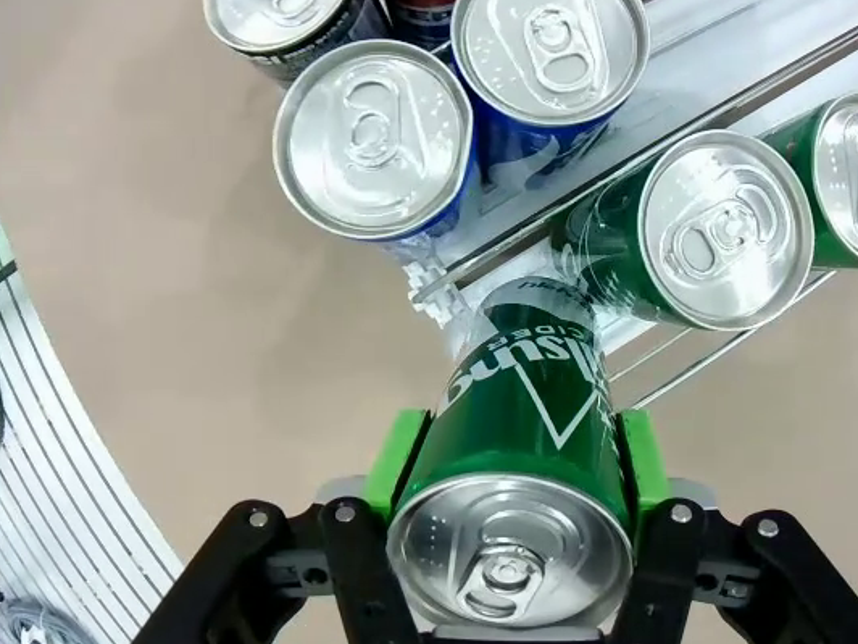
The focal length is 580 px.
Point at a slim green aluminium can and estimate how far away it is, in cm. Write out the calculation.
Position in the image: (699, 239)
Endpoints: (645, 168), (741, 328)
Apparent span = √((741 - 645)² + (328 - 168)²) = 187 px
Real span ≈ 4.9 cm
Distance = focal length × real span / apparent span = 580 × 4.9 / 187 = 15.2 cm
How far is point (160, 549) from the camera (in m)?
0.411
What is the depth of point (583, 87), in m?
0.142
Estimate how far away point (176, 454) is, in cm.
28.2
